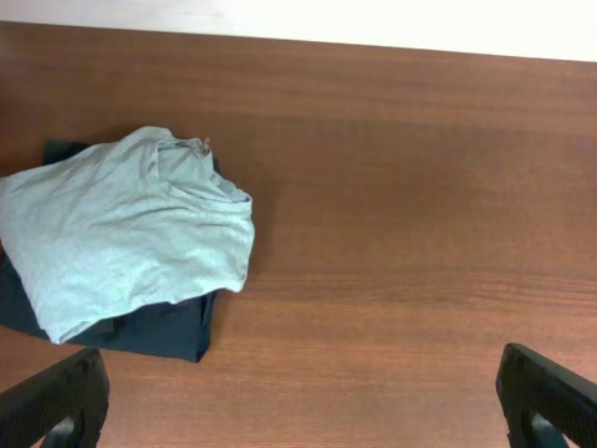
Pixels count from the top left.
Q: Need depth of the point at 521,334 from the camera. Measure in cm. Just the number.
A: 51
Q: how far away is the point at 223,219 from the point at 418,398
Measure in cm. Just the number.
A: 31
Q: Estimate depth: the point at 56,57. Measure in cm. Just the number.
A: 63
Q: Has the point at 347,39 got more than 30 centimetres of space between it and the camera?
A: Yes
